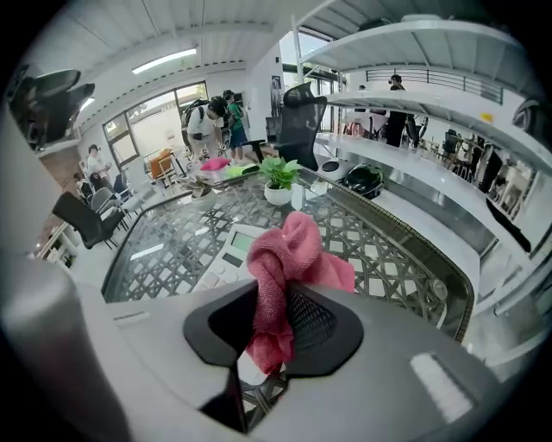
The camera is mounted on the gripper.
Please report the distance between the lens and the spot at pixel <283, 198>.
0.260m.
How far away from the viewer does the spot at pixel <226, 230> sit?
0.256m.
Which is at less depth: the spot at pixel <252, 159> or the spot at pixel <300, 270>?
The spot at pixel <300, 270>.
